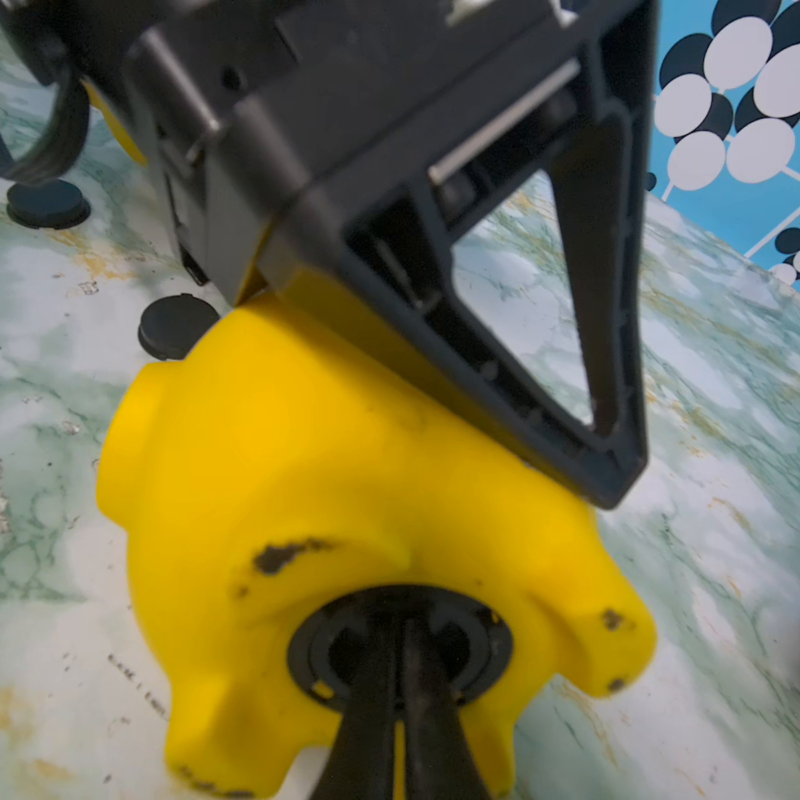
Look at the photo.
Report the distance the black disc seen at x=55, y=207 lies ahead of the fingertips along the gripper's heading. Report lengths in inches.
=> Something like 7.1 in.
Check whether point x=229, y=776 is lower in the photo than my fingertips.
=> Yes.
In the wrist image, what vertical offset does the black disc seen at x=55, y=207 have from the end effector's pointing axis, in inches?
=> Target offset 2.5 in up.
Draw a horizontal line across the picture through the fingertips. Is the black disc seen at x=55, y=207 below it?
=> No.
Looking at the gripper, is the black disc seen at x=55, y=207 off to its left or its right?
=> Left, no doubt.
